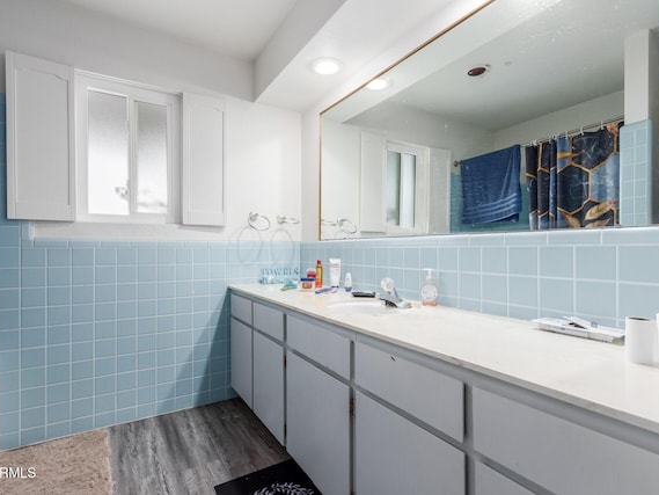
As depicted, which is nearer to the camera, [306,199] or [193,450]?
[193,450]

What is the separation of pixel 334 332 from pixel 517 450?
697 millimetres

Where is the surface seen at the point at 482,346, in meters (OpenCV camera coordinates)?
(0.42, 0.27, 0.93)

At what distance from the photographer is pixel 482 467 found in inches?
30.2

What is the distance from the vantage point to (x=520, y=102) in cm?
134

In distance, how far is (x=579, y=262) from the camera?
44.7 inches

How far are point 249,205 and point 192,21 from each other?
1210mm

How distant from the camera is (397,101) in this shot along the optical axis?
6.17 feet

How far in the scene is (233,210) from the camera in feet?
8.01

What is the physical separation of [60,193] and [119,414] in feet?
4.56

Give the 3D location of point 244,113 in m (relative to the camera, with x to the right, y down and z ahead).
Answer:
(-0.64, -1.01, 2.50)

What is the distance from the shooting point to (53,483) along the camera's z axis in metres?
1.54

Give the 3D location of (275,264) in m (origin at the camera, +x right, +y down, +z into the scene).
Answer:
(-0.43, 0.14, 2.59)

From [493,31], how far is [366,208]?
42.4 inches

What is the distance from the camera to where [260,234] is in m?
2.55

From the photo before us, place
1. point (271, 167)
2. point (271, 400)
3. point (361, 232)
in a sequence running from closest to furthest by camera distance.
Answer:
point (271, 400) → point (361, 232) → point (271, 167)

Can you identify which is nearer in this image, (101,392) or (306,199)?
(101,392)

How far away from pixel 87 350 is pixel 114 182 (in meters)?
1.06

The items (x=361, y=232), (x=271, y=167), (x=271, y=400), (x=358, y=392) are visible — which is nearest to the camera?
(x=358, y=392)

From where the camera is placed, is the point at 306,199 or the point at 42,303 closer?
the point at 42,303

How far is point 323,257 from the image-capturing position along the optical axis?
247 cm

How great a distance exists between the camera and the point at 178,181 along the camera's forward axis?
2300 millimetres

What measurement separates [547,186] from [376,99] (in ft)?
3.77
